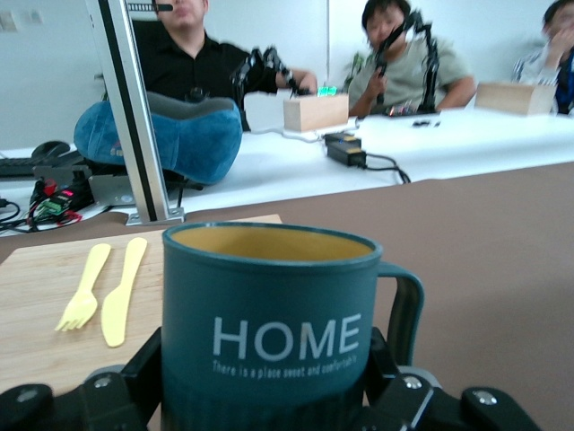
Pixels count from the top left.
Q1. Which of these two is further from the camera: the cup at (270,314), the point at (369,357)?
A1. the point at (369,357)

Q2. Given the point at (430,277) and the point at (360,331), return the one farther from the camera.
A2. the point at (430,277)

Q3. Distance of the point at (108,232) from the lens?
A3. roughly 469 mm

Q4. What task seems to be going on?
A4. The gripper seems to be grasping or moving a mug.

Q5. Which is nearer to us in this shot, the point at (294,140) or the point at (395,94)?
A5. the point at (294,140)

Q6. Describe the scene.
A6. A dark teal mug with white lettering is close to the camera, between black gripper parts, with a wooden board holding a pale yellow toy-like fork and knife beside it. Behind it, people sit at a white table with small robot arms, wooden blocks or boxes, cables and a blue neck pillow.

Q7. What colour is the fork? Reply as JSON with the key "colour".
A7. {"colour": "pale yellow"}

